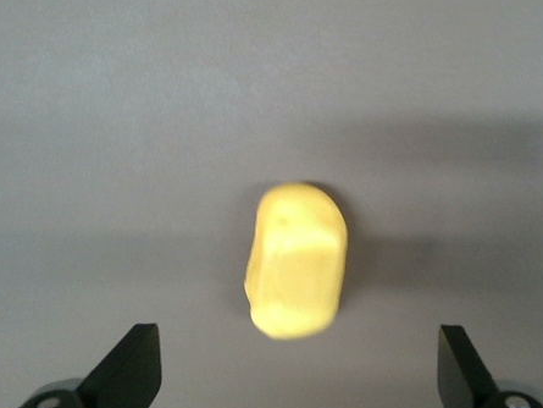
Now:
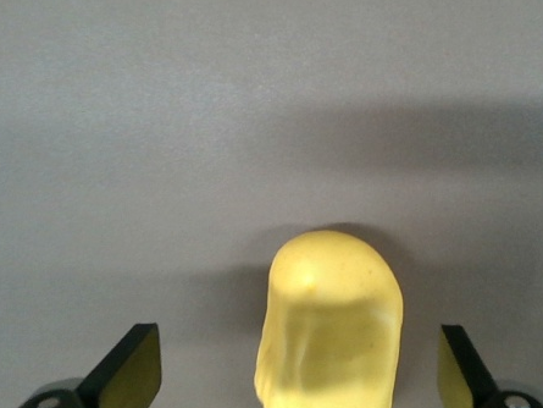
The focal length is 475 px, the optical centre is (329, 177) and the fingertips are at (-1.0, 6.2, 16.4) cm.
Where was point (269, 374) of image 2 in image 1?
[255, 278]
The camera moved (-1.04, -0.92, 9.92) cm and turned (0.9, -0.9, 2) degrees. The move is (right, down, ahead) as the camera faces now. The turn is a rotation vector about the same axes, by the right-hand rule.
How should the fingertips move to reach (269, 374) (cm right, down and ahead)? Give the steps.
In image 1: (255, 278)
Lens distortion: small
Corrected for the turn = (255, 278) rotated by (-0.9, 0.9, -2) degrees = (266, 288)
Parallax in y = 288 - 374 = -86 px
Pixels from centre = 288 - 177 = 111 px
Depth = (focal length * move down - pixels from centre * move ahead) / parallax = (475 * (-0.92) - 111 * 9.92) / (-86) = (-437 - 1101.12) / (-86) = -1538.12 / (-86) = 17.9 cm
Right of the camera = (x - centre x) * depth / focal length = (269 - 329) * 17.9 / 475 = -2.3 cm
Down from the camera = (y - centre y) * depth / focal length = (374 - 177) * 17.9 / 475 = 7.4 cm
Offset = (right, down, depth) - fingertips = (-2.3, 7.4, 17.9) - (-1.0, 6.2, 16.4) = (-1.3, 1.2, 1.5) cm
Would the fingertips close on that exact spot? maybe
